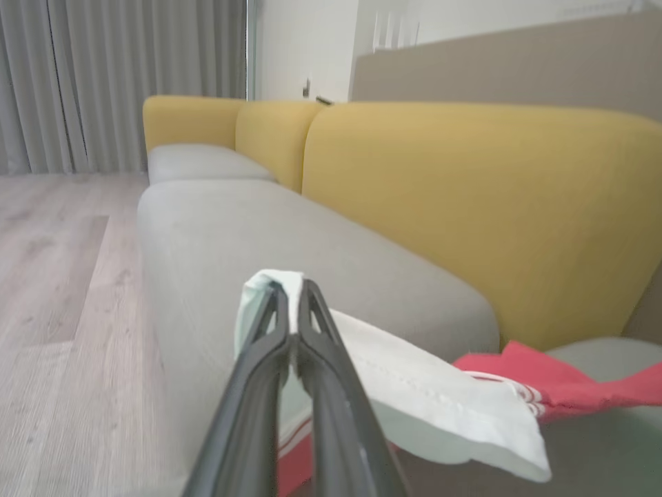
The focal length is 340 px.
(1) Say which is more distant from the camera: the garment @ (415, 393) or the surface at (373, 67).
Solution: The surface at (373, 67)
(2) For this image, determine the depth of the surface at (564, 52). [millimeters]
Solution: ~888 millimeters
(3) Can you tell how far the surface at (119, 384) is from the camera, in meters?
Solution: ~0.746 meters
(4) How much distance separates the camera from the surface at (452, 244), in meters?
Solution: ~0.803 meters
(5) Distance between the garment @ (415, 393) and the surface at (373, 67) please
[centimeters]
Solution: ~166.7 centimeters
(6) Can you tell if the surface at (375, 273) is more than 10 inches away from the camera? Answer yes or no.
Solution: Yes
